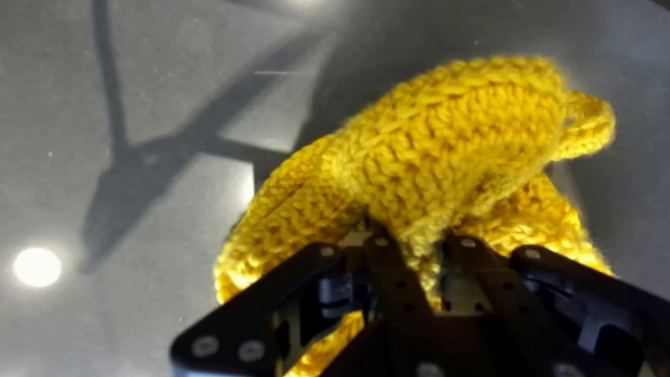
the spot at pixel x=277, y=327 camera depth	9.5 cm
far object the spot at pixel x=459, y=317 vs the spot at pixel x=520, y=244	The spot at pixel x=520, y=244
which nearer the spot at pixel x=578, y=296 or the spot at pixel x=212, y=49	The spot at pixel x=578, y=296
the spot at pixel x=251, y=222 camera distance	15.2 cm
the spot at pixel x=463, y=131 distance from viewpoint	12.9 cm
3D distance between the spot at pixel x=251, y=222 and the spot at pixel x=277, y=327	6.4 cm
